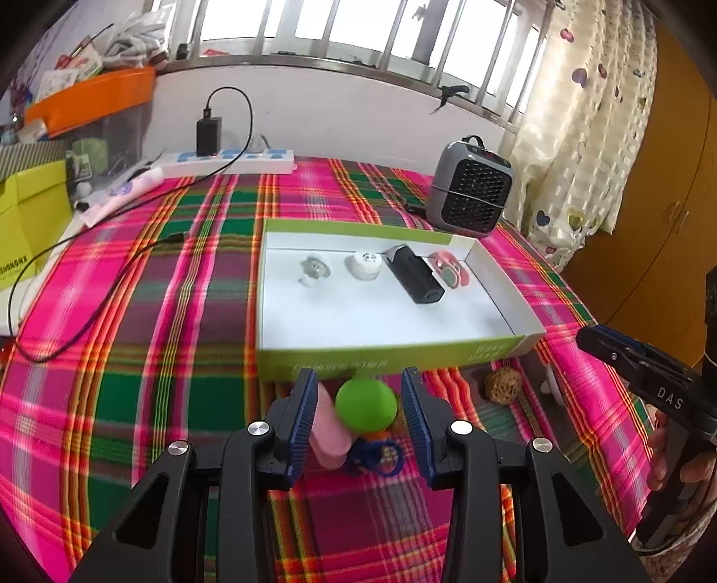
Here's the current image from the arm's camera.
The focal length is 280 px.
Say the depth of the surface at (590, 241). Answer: The camera sees the surface at (590, 241) at a depth of 0.767 meters.
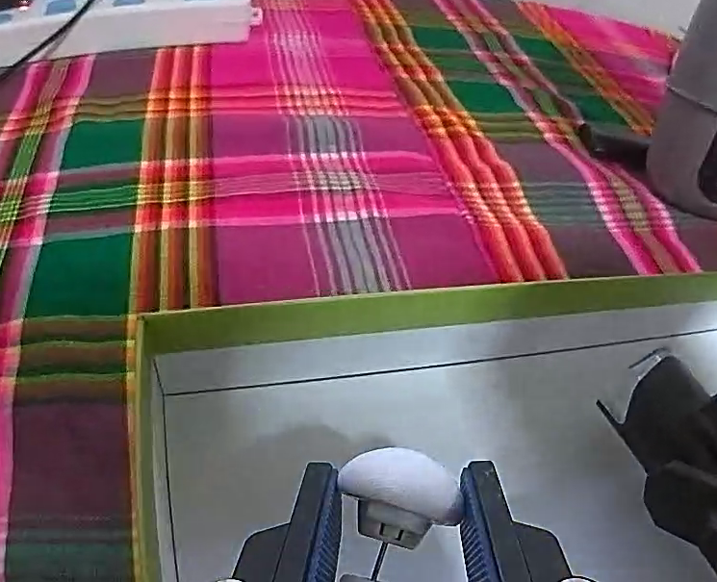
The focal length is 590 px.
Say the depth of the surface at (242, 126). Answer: The camera sees the surface at (242, 126) at a depth of 0.254 meters.
